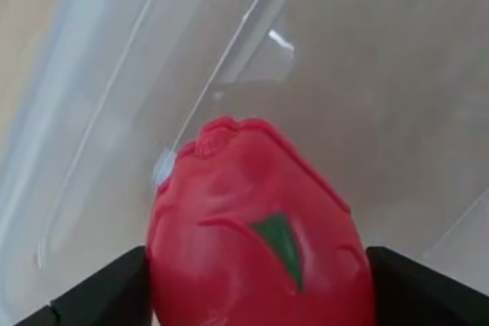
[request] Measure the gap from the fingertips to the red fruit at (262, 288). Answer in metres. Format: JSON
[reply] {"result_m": 0.025}
